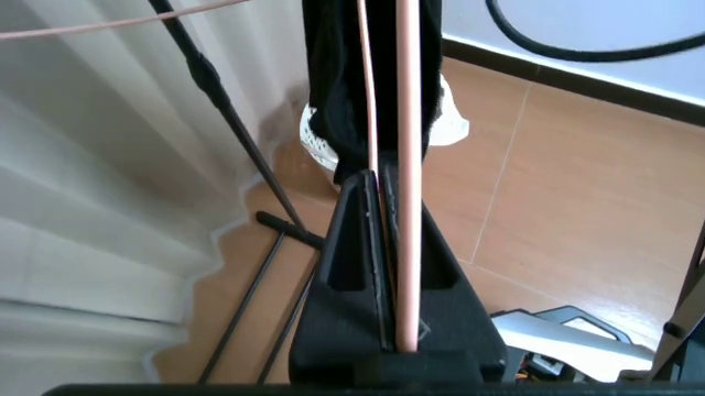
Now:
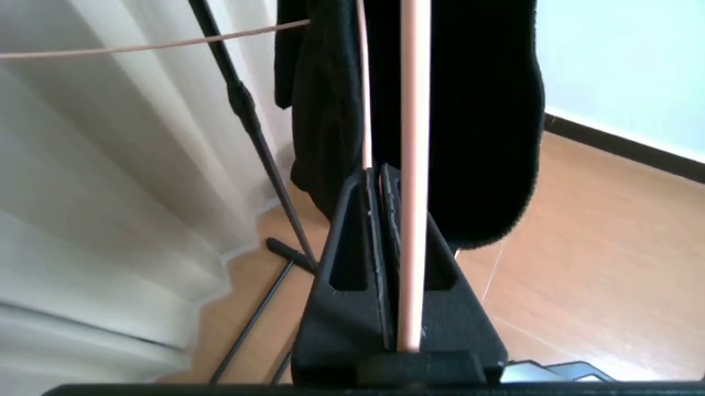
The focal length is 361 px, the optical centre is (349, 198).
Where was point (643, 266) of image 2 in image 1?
[629, 210]
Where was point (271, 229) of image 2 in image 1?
[260, 202]
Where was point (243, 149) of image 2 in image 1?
[221, 123]
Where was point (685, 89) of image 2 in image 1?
[671, 26]
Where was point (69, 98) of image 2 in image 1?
[22, 83]
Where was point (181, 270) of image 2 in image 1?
[171, 250]
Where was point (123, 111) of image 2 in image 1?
[85, 94]
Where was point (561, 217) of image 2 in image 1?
[547, 168]
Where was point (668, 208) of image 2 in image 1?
[653, 151]
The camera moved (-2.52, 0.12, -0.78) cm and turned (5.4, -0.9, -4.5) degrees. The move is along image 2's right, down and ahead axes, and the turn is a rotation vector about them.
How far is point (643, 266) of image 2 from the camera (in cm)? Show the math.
Match in image 1: (629, 210)
Lens distortion: small
With the camera's turn undone = (629, 210) rotated by (-5.4, 0.9, 4.5) degrees = (638, 267)
Disparity in x = 638 − 643 = -5 px, too small to triangulate
Depth ≈ 116.1 cm
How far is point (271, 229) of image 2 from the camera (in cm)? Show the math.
Match in image 1: (260, 202)
Lens distortion: small
With the camera's turn undone = (260, 202) rotated by (-5.4, 0.9, 4.5) degrees = (264, 229)
Disparity in x = 264 − 271 = -7 px, too small to triangulate
Depth ≈ 133.5 cm
